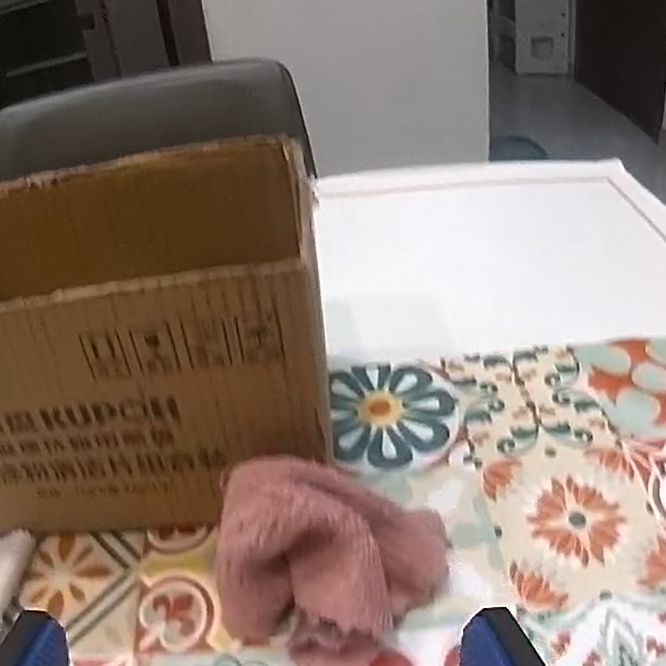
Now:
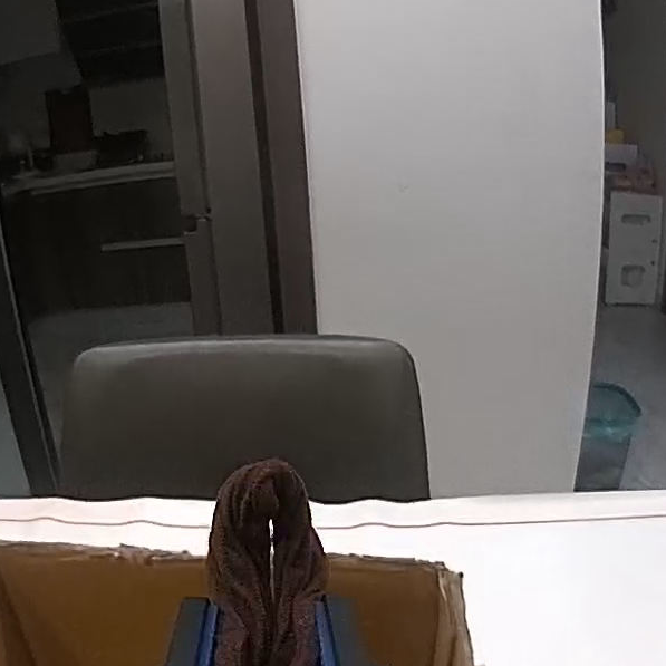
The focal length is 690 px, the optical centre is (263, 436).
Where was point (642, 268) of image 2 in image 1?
[551, 40]
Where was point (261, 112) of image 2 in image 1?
out of view
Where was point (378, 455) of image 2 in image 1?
hidden
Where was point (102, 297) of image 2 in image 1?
hidden
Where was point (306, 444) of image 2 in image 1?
hidden
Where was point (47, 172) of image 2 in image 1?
out of view
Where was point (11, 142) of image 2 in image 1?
out of view
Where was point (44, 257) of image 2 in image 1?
out of view
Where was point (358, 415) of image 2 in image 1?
[245, 124]
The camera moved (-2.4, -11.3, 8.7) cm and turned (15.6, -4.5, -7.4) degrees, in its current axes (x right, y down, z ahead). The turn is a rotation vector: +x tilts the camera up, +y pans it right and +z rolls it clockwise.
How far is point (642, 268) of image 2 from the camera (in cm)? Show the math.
Same point in image 1: (551, 40)
Lens distortion: too large to triangulate
Depth ≈ 310.4 cm
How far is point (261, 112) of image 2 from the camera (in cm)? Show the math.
Same point in image 1: out of view, so can't triangulate
Depth ≈ 123.5 cm
